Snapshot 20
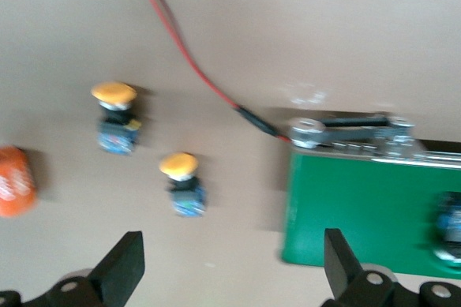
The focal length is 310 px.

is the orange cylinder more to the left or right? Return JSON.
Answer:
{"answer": "left"}
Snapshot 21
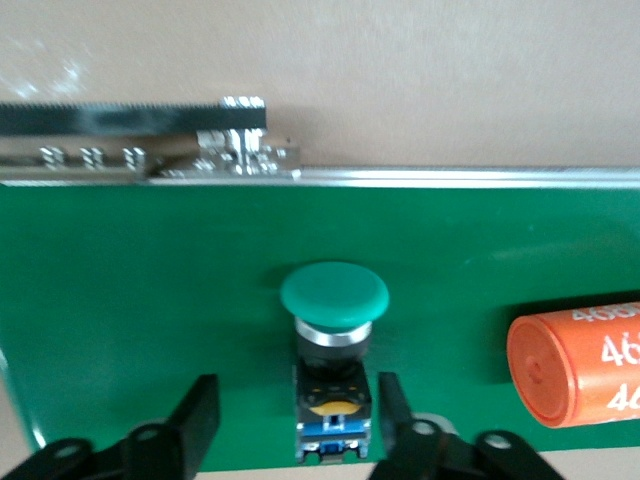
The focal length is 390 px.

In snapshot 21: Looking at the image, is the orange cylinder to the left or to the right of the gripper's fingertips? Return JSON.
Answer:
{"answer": "right"}
